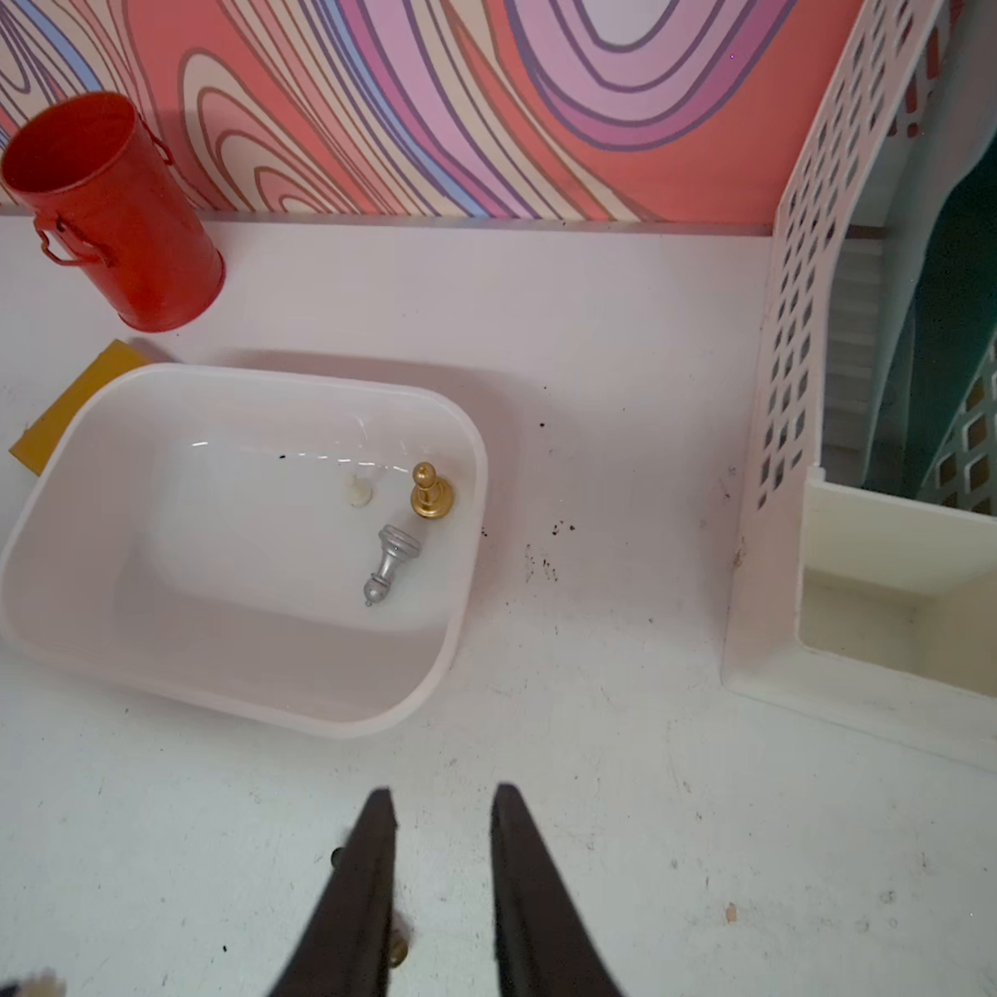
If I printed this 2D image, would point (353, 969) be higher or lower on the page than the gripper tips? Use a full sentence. In the 2D image, point (353, 969) appears lower than the gripper tips.
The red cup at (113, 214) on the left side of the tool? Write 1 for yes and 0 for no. 1
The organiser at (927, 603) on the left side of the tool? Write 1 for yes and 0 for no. 0
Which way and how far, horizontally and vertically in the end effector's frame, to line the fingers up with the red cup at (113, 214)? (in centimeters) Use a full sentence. Aligning the claw with the red cup at (113, 214) in the gripper frame takes 22.2 centimeters to the left and 7.9 centimeters up.
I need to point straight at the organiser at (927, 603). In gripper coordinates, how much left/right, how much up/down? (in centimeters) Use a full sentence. To line the gripper up with the organiser at (927, 603) in its own frame, it should move 22.8 centimeters to the right and 7.3 centimeters down.
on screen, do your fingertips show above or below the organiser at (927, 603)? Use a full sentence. In the photo, the fingertips are below the organiser at (927, 603).
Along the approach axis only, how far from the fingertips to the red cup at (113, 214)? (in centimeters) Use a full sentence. The approach depth from the fingertips to the red cup at (113, 214) is about 34.1 centimeters.
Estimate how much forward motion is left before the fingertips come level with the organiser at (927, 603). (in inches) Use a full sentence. The remaining forward travel before the fingers are even with the organiser at (927, 603) is 6.1 inches.
